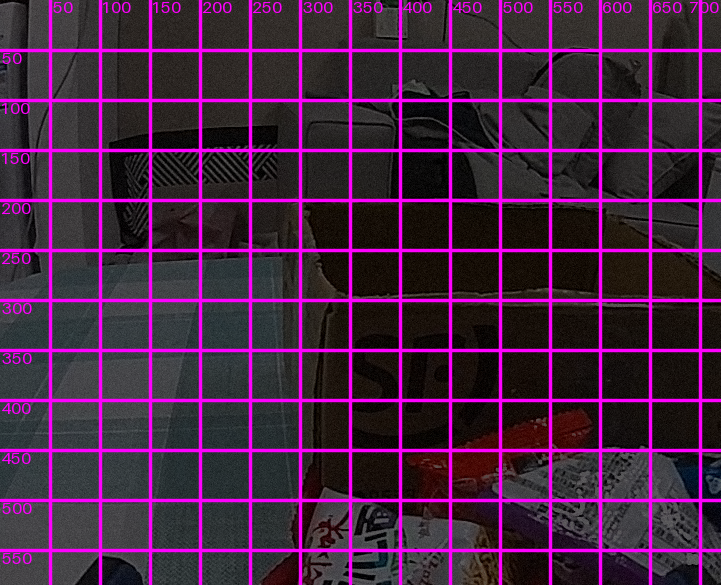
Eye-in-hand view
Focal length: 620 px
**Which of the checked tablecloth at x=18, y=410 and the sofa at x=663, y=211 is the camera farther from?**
sofa

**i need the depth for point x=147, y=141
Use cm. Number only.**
222

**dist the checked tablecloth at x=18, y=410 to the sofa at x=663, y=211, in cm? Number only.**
205

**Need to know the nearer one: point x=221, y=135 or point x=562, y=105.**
point x=562, y=105

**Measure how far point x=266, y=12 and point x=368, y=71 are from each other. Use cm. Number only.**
48

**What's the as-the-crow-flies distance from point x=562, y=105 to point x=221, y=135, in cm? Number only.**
125

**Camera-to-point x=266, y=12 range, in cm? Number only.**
225

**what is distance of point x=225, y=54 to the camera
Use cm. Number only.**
226

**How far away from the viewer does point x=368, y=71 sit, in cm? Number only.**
227

